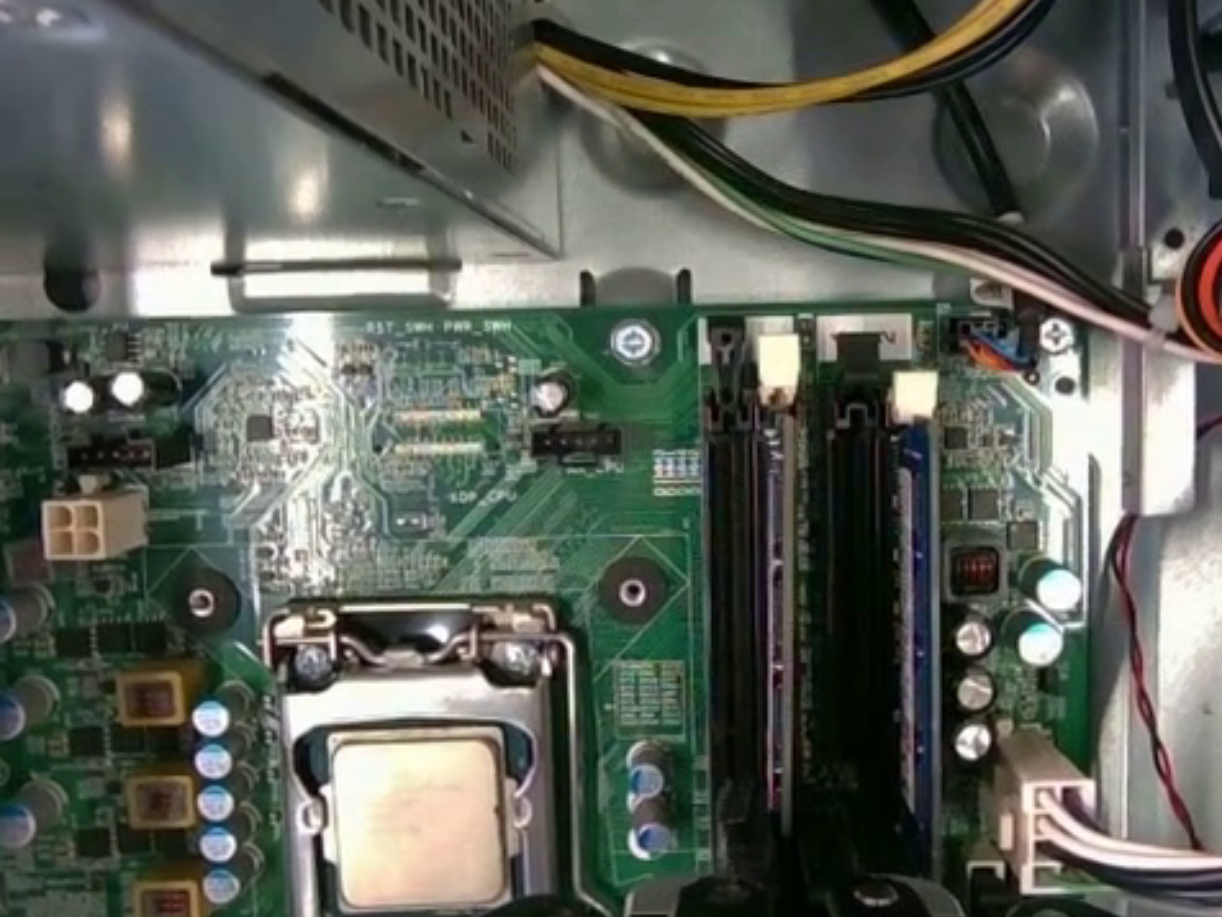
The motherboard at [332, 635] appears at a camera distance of 175 millimetres.
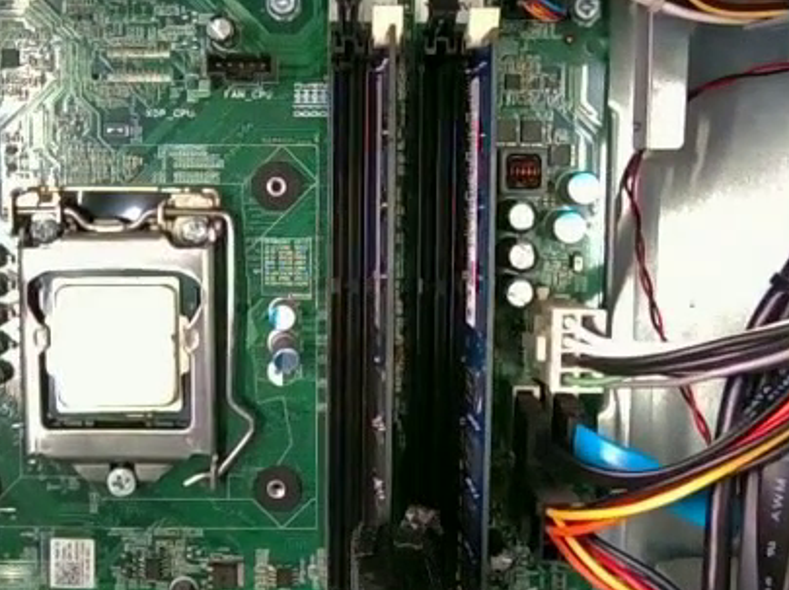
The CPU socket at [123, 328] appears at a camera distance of 184 millimetres.
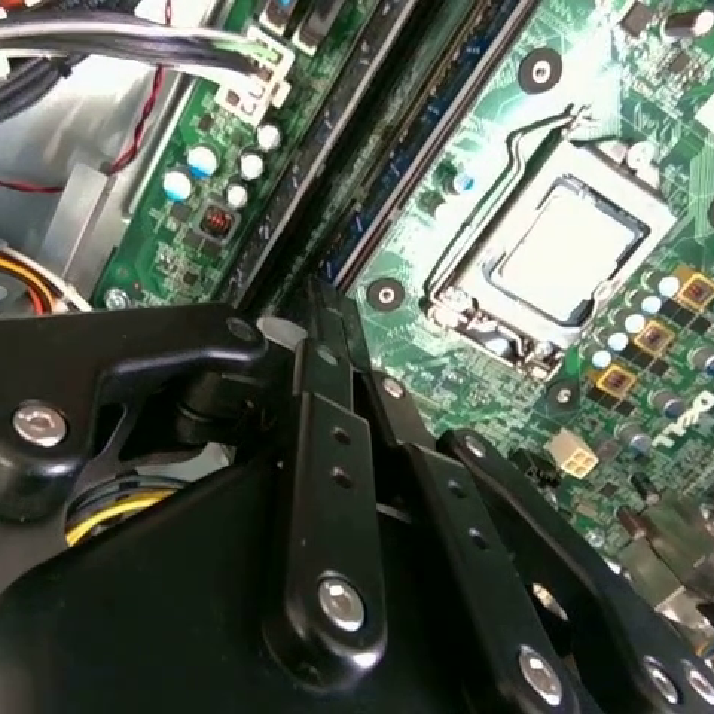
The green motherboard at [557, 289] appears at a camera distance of 182 millimetres.
